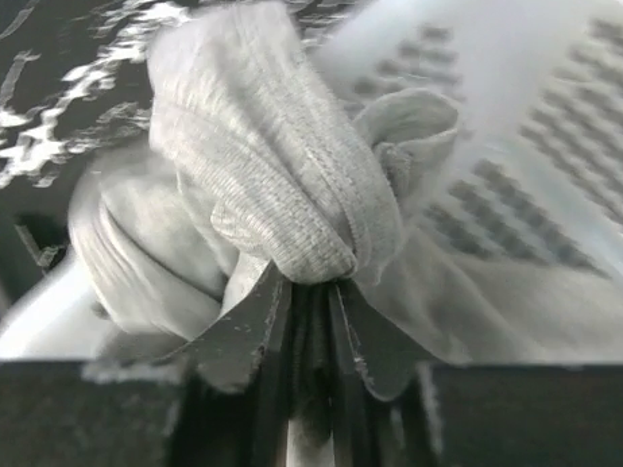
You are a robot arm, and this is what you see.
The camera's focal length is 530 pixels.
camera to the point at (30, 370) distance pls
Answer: about 1.4 inches
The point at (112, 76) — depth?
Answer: about 12.6 inches
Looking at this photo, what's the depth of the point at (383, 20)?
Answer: about 6.8 inches
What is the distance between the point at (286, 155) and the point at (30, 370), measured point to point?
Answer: about 3.7 inches
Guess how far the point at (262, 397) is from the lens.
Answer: about 2.8 inches
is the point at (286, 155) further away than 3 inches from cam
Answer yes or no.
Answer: yes
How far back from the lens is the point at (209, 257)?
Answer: about 6.7 inches
